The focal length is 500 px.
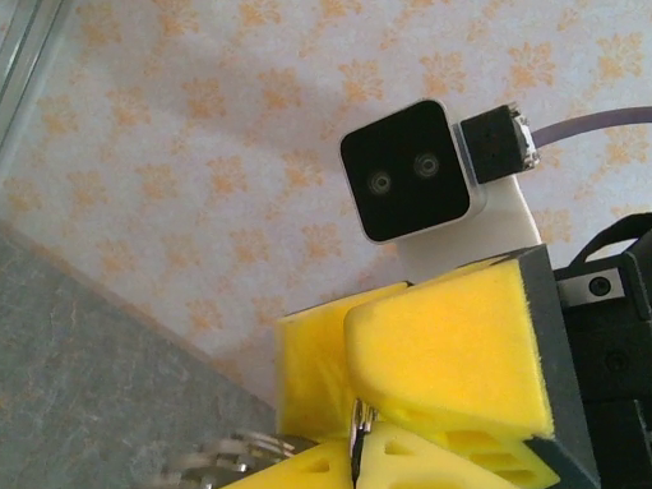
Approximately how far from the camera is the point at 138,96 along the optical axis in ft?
2.040

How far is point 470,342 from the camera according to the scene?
0.089m

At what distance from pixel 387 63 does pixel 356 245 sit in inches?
8.62

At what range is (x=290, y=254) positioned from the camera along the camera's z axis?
2.149 ft

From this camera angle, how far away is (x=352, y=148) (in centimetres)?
18.0

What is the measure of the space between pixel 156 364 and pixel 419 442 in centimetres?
59.1

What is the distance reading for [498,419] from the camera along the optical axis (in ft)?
0.277

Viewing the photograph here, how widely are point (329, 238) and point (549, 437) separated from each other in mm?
559

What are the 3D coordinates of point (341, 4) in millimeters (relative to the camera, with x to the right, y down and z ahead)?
(17, -263, 560)

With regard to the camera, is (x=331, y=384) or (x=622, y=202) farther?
(x=622, y=202)

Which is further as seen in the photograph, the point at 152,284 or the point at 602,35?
the point at 152,284

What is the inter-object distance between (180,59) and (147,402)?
395mm

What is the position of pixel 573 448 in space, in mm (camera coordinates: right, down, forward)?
(47, 39, 92)

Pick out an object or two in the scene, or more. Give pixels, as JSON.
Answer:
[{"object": "keyring", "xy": [356, 430]}]

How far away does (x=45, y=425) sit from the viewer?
1.539ft

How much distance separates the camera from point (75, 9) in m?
0.600

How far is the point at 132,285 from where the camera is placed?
70.2 cm

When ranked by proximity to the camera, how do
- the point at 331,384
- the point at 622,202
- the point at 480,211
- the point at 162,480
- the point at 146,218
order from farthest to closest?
the point at 146,218
the point at 622,202
the point at 162,480
the point at 480,211
the point at 331,384
